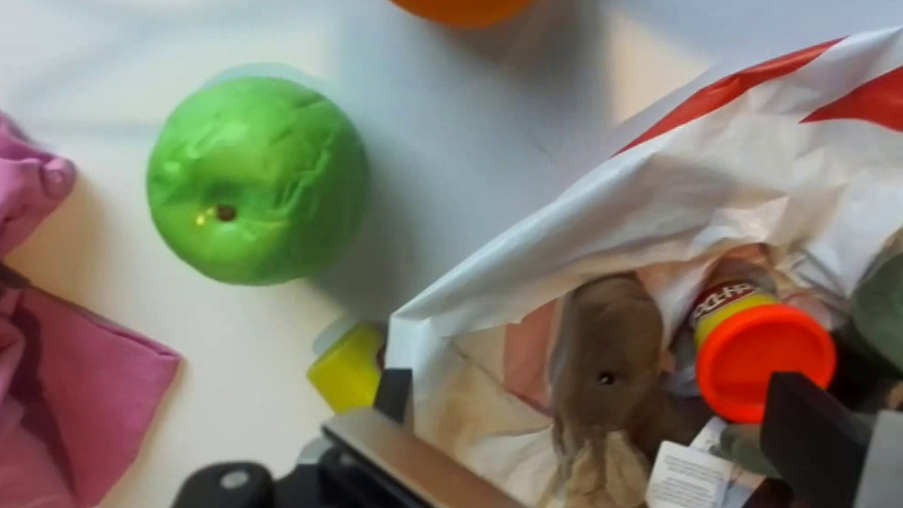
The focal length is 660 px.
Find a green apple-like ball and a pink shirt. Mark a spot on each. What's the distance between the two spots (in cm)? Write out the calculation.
Green apple-like ball: pixel (257, 180), depth ≈ 22.1 cm
Pink shirt: pixel (5, 361), depth ≈ 30.9 cm
Gap in the image plane ≈ 16.1 cm
Depth gap = 30.9 − 22.1 = 8.8 cm
Distance = √(gap in the image plane² + depth gap²) = √(16.1² + 8.8²) = 18.3 cm
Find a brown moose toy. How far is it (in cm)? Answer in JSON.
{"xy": [608, 361], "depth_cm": 26.8}
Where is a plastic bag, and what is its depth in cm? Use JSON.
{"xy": [797, 171], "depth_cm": 24.7}
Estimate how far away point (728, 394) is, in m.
0.258
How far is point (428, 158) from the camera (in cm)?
28.2
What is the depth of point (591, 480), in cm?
27.9
